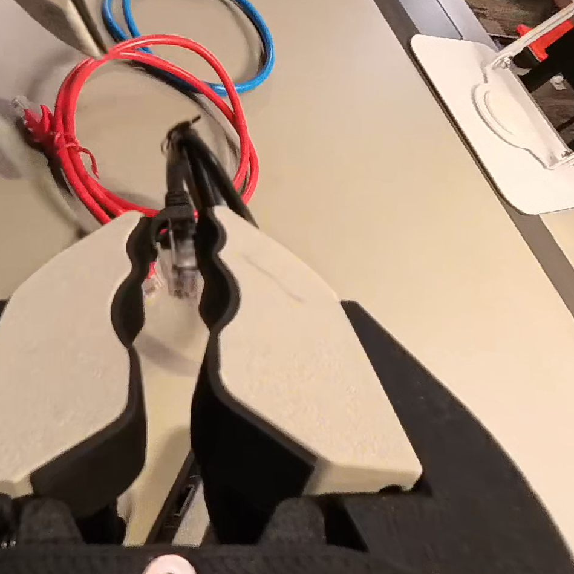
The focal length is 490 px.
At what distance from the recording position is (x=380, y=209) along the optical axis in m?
0.41

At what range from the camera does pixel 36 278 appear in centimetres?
9.2

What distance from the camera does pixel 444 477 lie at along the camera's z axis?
2.85 inches

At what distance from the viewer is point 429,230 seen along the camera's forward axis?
0.43 m

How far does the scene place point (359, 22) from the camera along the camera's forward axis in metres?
0.52

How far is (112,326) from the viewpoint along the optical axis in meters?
0.09

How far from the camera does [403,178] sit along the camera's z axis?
17.30 inches

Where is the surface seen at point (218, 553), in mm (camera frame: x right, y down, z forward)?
(-8, 28, 55)

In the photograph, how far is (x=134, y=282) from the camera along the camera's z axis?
96 millimetres

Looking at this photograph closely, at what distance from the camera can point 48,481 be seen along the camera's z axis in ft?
0.20
